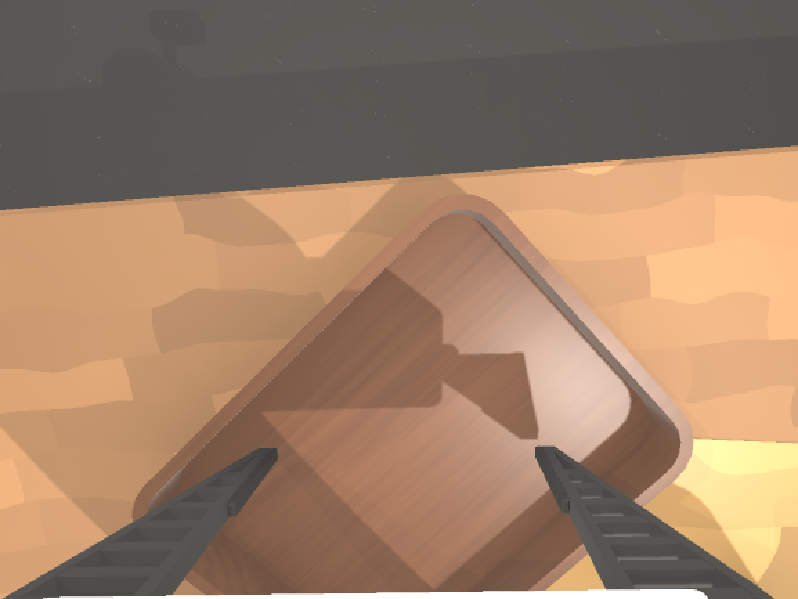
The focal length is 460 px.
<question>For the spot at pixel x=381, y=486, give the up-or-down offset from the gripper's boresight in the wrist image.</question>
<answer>Approximately 1.7cm down.</answer>
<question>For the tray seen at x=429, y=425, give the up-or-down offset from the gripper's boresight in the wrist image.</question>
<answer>Approximately 0.7cm up.</answer>
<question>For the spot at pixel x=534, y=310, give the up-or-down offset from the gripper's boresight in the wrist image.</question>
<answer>Approximately 5.0cm up.</answer>
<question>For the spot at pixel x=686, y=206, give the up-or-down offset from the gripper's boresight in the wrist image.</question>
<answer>Approximately 8.7cm up.</answer>
